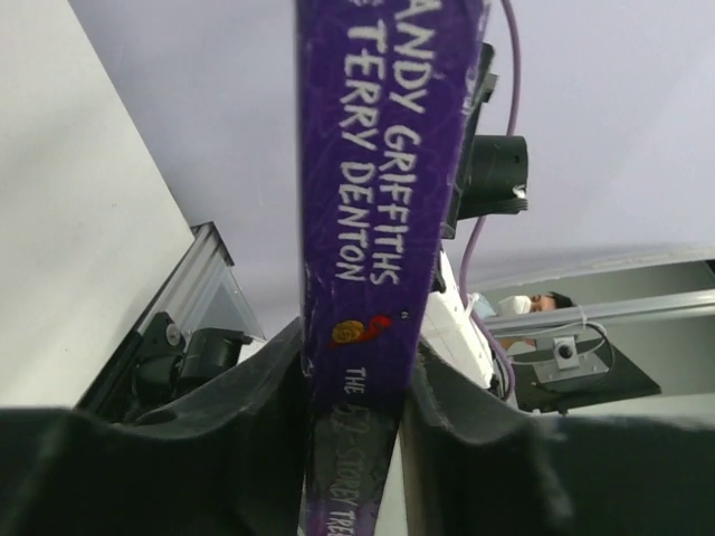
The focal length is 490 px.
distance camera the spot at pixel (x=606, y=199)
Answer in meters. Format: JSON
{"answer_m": 0.810}
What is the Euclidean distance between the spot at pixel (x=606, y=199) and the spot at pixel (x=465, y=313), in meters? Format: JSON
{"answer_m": 0.491}
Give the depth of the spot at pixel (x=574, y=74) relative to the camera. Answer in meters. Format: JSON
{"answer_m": 0.689}
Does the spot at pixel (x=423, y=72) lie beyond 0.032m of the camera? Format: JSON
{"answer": true}
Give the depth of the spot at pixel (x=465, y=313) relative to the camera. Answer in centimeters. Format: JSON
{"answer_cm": 47.2}
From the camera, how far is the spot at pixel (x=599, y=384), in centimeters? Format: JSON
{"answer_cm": 80.5}
